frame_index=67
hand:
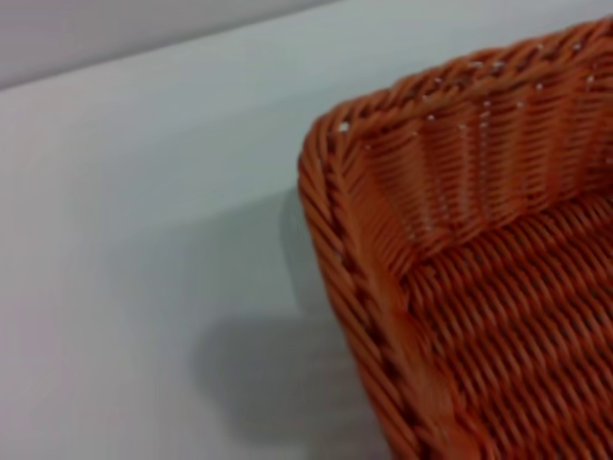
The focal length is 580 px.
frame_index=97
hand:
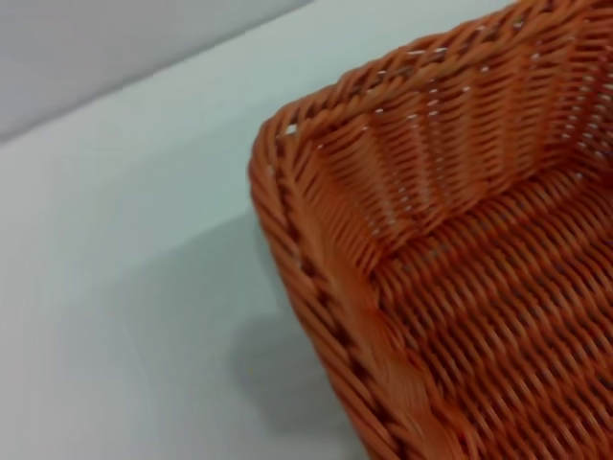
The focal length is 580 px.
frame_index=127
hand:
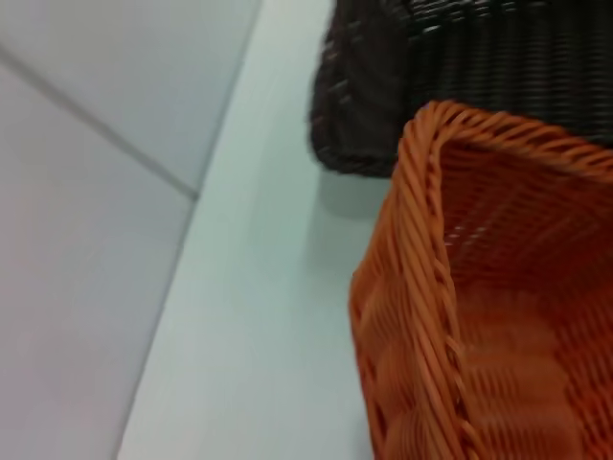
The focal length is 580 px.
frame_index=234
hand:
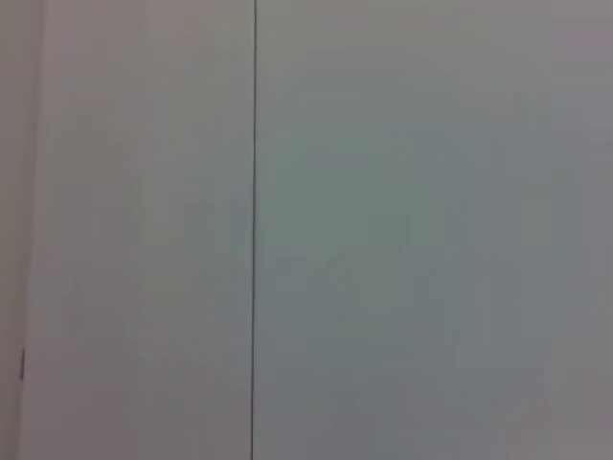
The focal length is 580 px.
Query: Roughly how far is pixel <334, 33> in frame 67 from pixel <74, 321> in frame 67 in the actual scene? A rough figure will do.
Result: Approximately 31 cm
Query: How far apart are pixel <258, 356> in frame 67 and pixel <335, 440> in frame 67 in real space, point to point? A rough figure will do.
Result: Approximately 7 cm
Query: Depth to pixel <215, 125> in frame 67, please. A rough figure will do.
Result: Approximately 46 cm
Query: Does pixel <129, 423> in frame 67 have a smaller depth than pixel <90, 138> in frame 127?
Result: Yes
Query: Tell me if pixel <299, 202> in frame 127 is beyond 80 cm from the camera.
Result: No
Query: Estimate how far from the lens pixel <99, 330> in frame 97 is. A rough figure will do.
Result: Approximately 40 cm
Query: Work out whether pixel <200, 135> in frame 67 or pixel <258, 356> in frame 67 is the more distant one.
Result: Pixel <200, 135> in frame 67
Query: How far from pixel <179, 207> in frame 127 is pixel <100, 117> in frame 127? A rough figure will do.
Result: Approximately 13 cm
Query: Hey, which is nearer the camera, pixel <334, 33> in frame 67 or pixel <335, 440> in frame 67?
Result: Pixel <335, 440> in frame 67
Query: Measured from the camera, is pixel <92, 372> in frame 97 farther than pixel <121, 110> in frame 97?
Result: No
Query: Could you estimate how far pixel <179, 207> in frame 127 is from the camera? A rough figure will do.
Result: Approximately 63 cm
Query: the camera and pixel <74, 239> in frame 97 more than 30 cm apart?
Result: Yes
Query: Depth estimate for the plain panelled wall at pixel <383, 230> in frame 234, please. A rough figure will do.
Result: Approximately 56 cm
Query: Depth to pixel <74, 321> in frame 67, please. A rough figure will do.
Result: Approximately 38 cm
